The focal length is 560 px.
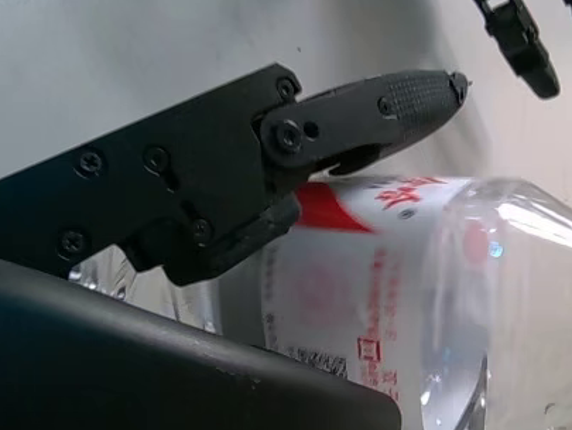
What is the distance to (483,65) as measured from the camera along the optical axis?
460 mm

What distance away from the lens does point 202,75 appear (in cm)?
23.2

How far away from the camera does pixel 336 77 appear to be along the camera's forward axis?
0.990ft

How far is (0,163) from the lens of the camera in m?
0.169
